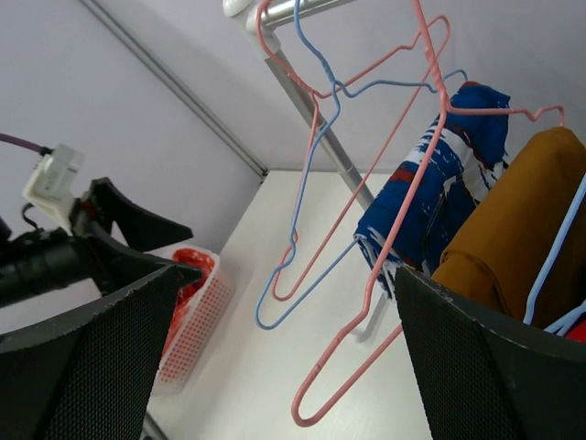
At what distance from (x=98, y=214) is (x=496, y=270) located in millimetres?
375

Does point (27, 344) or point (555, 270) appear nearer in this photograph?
point (27, 344)

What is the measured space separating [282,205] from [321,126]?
1.775 ft

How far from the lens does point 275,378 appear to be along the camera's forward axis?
668 millimetres

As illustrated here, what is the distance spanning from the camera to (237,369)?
28.84 inches

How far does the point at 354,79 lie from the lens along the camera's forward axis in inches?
22.85

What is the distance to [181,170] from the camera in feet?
3.22

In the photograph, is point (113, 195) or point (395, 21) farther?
point (395, 21)

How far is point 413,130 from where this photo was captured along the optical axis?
666mm

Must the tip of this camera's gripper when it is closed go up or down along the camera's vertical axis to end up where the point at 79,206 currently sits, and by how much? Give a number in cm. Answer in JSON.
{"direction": "up", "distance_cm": 3.6}

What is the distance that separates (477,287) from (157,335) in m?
0.24

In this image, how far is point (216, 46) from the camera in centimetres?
72.9

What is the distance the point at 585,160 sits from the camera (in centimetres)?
34.4

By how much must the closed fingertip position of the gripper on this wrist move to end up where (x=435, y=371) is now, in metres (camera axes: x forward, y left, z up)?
(-0.040, -0.047, -0.025)

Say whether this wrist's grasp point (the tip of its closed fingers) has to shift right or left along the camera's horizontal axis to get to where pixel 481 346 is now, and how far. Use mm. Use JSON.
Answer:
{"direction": "right", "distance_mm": 48}

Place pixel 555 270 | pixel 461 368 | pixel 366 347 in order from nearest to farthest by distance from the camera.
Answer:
1. pixel 461 368
2. pixel 555 270
3. pixel 366 347

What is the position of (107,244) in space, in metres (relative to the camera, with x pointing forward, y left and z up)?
(0.312, 0.162, -0.019)

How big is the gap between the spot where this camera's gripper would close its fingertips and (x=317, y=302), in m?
0.58

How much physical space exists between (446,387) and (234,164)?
104.2 centimetres

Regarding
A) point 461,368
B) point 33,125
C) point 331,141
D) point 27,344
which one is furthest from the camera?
point 33,125

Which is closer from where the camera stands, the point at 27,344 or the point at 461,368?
the point at 27,344

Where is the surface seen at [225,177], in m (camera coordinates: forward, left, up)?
(1.079, 0.202, 0.137)

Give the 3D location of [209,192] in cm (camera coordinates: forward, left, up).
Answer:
(104.7, 24.4, 9.1)

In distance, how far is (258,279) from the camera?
0.85 metres

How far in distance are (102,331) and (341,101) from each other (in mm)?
672

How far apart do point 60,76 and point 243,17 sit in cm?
65.6

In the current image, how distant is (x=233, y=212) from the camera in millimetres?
1116
